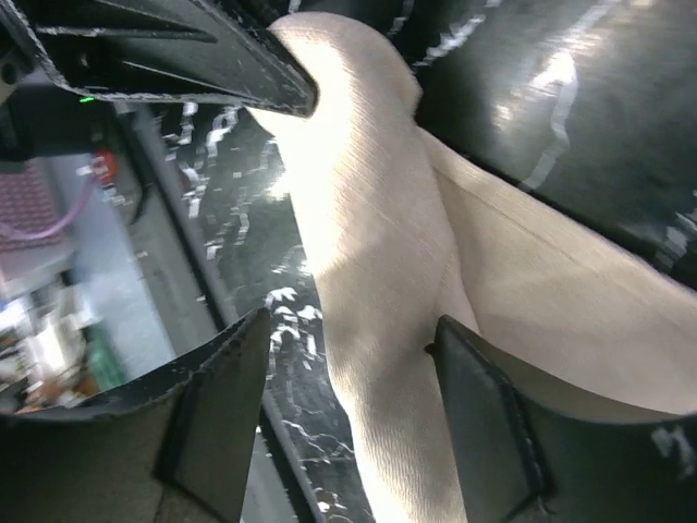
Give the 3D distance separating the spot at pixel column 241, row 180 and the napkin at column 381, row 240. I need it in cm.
14.8 cm or so.

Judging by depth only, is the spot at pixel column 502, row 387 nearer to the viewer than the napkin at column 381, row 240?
yes

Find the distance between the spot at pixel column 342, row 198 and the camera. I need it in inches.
The camera is 5.3 in from the spot at pixel column 342, row 198.

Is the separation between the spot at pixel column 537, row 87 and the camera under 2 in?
no

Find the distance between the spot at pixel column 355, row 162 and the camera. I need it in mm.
The camera is 129 mm from the spot at pixel column 355, row 162.

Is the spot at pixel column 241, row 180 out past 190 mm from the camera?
yes

